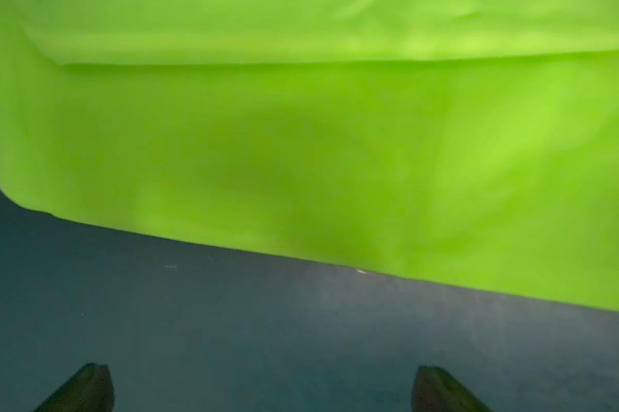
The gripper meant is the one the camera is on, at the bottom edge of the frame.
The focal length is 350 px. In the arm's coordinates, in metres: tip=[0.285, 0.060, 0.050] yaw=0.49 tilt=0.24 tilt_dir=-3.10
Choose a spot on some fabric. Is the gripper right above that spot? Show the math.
Fabric: at (473, 105)
Going straight down, the gripper lands at: (287, 294)
Offset right in the picture ~ 0.044 m
Offset up in the picture ~ 0.070 m
Picture right, in the arm's axes = (cos(yaw), sin(yaw)) = (cos(0.49), sin(0.49)) = (0.882, 0.471)
Picture up, in the arm's axes = (-sin(yaw), cos(yaw)) = (-0.471, 0.882)
Move = offset right * picture right + offset up * picture up = 0.044 * (0.882, 0.471) + 0.070 * (-0.471, 0.882) = (0.006, 0.082) m
Target = tip + move = (0.285, 0.060) + (0.006, 0.082) = (0.291, 0.142) m
Distance to move = sqrt(0.006**2 + 0.082**2) = 0.082 m
Lined up (within 0.02 m)? 0.082 >= 0.02, so no
